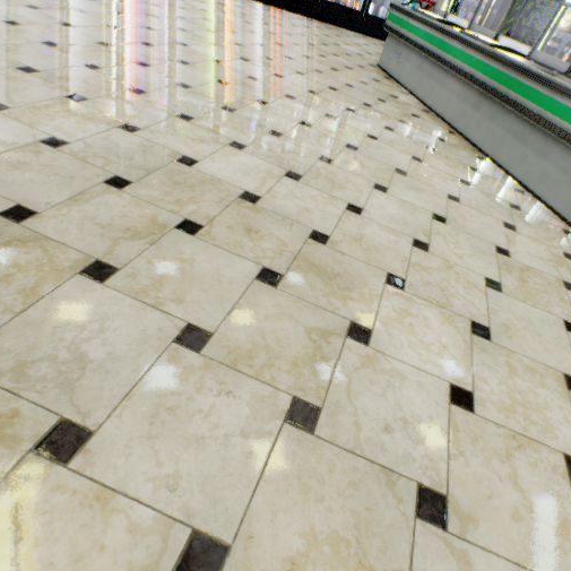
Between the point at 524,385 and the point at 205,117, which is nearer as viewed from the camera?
the point at 524,385

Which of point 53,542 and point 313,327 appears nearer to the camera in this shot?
point 53,542

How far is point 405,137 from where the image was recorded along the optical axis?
11.3 ft

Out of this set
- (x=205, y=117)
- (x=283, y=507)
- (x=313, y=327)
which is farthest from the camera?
(x=205, y=117)

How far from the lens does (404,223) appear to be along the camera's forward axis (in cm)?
217

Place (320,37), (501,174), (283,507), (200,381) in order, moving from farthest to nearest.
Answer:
(320,37)
(501,174)
(200,381)
(283,507)

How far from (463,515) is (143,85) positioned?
316cm

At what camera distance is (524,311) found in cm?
178

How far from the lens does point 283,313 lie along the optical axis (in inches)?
55.0

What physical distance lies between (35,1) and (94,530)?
463cm

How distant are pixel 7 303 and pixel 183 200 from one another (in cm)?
86

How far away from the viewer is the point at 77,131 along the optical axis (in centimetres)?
205

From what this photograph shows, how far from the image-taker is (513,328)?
1.65 m

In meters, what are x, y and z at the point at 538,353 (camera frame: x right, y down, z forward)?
(1.16, 0.31, 1.56)

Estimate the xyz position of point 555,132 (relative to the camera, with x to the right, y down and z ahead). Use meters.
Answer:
(2.21, -1.24, 2.85)

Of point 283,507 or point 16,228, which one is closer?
point 283,507

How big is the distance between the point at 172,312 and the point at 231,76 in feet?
9.75

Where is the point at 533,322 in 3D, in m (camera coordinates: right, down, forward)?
(1.24, 0.19, 1.72)

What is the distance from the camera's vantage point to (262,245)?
5.53 feet

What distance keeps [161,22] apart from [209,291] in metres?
4.28

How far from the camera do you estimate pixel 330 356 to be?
1.29 m

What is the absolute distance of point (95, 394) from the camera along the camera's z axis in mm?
1023

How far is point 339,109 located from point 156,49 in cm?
176
